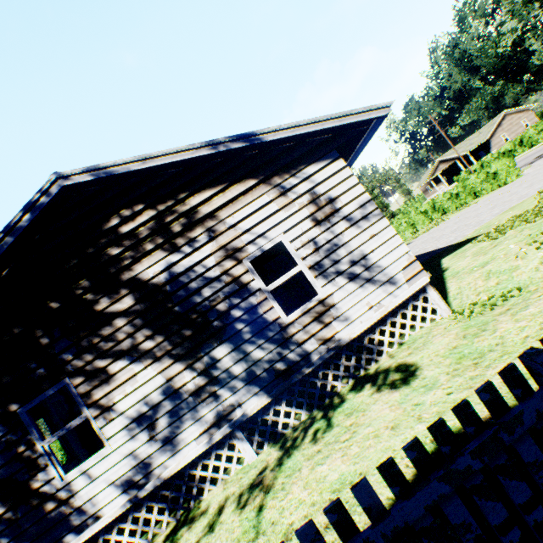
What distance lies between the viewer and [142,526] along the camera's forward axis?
198 inches

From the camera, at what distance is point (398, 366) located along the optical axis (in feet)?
16.4

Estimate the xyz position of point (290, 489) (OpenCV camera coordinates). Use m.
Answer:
(0.27, 3.09, 3.84)

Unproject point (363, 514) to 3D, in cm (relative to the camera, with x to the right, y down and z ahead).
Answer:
(97, 255, 285)

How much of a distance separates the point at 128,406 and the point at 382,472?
512 cm

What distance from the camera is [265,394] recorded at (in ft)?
17.5

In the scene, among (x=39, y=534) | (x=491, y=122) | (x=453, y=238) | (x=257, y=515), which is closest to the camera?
(x=257, y=515)

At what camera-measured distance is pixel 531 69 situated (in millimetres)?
67688

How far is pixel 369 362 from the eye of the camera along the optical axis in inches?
230

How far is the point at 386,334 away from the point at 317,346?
1508mm

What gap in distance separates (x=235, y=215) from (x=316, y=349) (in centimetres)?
326

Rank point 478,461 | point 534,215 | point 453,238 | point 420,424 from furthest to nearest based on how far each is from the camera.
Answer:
point 453,238 > point 534,215 > point 420,424 > point 478,461

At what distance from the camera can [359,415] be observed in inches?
173

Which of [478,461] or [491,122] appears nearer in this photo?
[478,461]

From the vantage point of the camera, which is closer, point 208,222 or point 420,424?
point 420,424

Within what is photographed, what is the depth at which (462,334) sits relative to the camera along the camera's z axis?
4.66 meters

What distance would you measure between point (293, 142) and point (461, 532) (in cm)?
625

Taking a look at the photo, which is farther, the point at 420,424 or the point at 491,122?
the point at 491,122

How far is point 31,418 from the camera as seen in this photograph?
507cm

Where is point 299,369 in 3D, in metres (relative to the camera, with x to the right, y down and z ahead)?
(0.55, 1.97, 5.45)

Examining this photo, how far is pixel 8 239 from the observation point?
16.1ft

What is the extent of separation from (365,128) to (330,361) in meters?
5.22

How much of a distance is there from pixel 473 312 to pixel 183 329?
5634 millimetres
